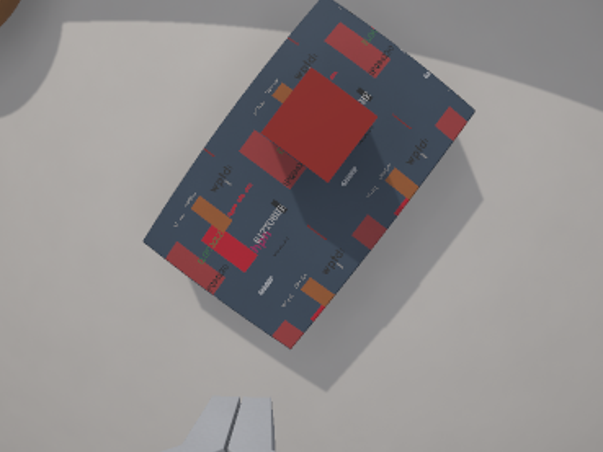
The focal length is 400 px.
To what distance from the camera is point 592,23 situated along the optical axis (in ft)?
0.660

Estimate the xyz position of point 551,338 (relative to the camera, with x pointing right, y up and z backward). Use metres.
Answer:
(0.172, -0.078, -0.235)

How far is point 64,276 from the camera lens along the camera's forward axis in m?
0.238

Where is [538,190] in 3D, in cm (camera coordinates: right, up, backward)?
(14.7, 2.2, -22.1)

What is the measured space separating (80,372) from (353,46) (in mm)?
273

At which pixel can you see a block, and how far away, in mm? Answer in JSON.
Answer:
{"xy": [319, 124], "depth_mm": 149}

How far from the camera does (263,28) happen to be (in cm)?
21.2

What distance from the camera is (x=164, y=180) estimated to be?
22.6 centimetres

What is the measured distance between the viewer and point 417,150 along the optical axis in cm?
18.1

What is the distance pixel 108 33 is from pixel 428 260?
0.791ft

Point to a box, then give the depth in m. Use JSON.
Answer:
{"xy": [285, 211], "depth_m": 0.187}

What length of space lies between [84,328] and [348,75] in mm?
229

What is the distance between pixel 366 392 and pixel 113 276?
0.178m

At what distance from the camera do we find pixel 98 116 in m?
0.222

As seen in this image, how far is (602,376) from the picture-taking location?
0.240 m

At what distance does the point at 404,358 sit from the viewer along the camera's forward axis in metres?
0.239
